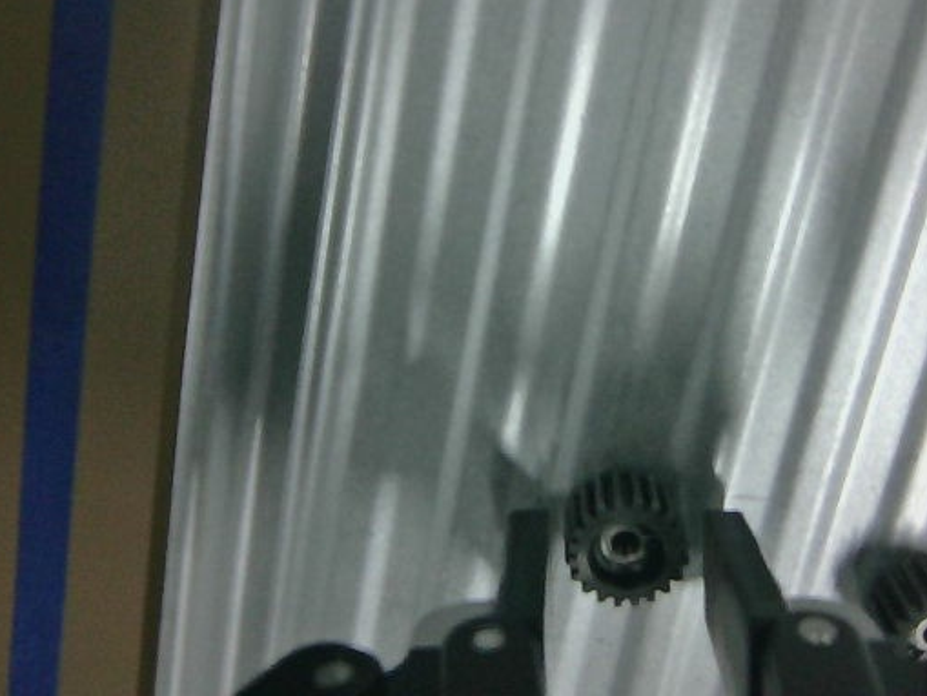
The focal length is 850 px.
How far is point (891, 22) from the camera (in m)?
0.137
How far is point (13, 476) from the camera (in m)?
0.158
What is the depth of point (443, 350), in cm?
15.0
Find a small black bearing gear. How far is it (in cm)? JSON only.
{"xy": [625, 545], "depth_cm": 15.1}
